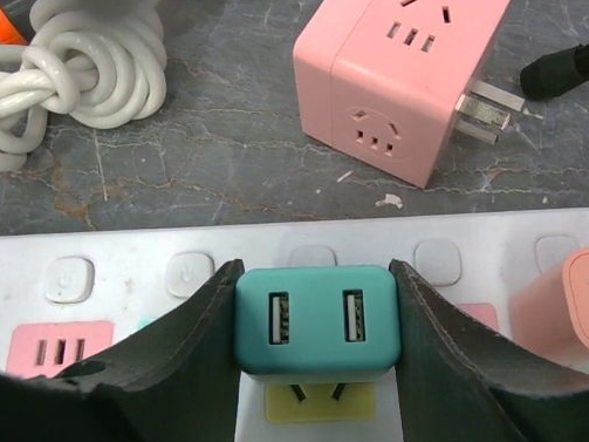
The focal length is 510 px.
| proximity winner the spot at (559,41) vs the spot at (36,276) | spot at (36,276) |
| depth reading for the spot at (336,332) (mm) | 118 |
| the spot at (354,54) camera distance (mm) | 166 |
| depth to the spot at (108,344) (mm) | 169 |
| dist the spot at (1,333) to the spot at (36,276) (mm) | 21 |
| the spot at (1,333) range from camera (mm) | 173 |
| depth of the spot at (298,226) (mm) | 177 |
